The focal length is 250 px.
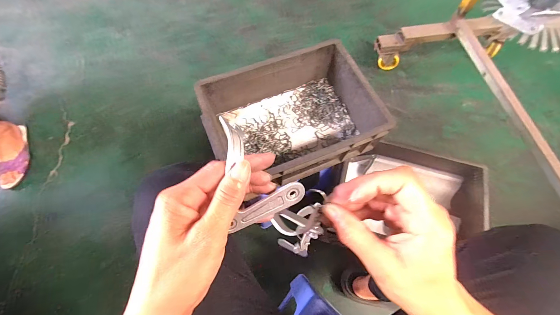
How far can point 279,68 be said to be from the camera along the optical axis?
1.777 feet

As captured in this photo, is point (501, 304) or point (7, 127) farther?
point (7, 127)

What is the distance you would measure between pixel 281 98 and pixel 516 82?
3.497 feet

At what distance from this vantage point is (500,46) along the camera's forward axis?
0.945 meters

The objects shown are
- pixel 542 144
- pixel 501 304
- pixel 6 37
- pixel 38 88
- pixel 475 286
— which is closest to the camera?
pixel 501 304

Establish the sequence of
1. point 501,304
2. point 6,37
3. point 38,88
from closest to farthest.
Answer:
point 501,304 → point 38,88 → point 6,37

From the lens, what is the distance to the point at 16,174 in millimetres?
785

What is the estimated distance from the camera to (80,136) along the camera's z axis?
85.5 cm

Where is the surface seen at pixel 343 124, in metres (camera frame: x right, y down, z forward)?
(0.155, -0.081, 0.598)

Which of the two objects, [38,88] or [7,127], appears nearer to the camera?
[7,127]

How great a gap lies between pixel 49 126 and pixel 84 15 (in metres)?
0.585

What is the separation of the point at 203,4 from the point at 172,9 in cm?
14.3

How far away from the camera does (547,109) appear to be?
943 millimetres

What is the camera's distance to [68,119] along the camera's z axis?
87.2 cm

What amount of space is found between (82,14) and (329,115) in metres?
1.249

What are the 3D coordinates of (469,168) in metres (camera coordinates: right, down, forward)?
(0.467, 0.028, 0.605)

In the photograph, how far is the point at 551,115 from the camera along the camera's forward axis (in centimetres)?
93.5

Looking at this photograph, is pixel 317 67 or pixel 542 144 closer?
pixel 317 67

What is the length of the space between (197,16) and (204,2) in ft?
0.316

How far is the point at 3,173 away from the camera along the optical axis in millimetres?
769

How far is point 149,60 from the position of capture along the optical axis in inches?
39.07

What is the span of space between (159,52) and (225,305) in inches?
39.90

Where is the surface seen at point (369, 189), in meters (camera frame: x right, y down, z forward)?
(0.062, 0.022, 0.169)
